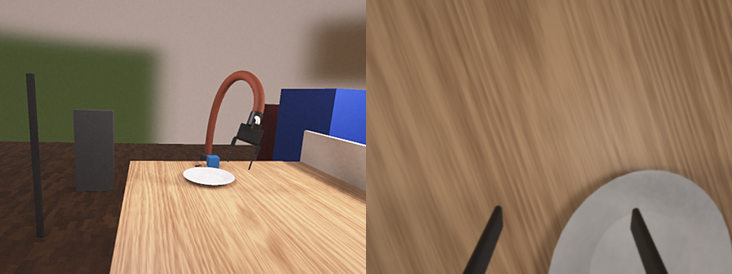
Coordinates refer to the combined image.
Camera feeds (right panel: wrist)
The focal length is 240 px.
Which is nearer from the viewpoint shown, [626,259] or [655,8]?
[626,259]

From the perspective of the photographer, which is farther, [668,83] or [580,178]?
[668,83]

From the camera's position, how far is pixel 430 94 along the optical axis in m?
0.237

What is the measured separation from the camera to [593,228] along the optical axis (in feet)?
0.833

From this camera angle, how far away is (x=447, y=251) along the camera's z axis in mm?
236

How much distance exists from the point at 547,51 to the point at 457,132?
124 mm

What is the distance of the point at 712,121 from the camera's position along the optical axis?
0.301m

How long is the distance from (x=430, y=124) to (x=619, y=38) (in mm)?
222

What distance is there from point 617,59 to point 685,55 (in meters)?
0.095

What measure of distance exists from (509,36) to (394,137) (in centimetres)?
14.4

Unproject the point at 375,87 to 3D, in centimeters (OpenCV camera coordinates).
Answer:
(-15.3, -4.4, 22.9)

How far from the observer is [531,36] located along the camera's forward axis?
258 mm

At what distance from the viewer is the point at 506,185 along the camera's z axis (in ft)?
0.814

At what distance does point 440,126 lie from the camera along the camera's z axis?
0.781ft

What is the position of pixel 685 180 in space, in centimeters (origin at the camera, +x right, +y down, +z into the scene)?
(15.7, 4.9, 26.9)

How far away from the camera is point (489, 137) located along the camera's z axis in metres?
0.246
